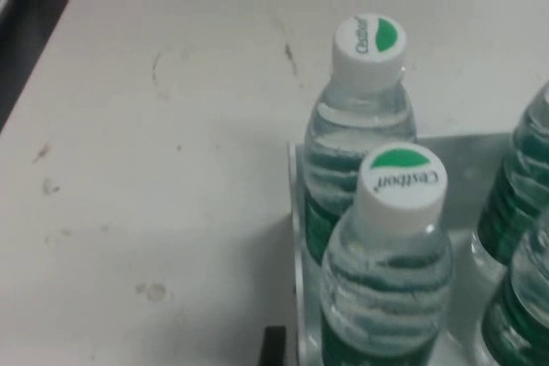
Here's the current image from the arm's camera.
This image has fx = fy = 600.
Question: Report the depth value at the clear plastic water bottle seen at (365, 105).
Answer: approx. 27.5 centimetres

